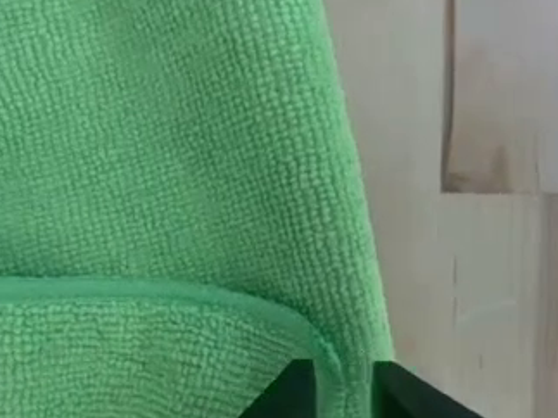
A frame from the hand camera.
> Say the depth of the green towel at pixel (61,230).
0.124 m or so.
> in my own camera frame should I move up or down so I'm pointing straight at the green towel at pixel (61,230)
The gripper should go up.
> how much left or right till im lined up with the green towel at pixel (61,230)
Maybe 0.064 m to the left.
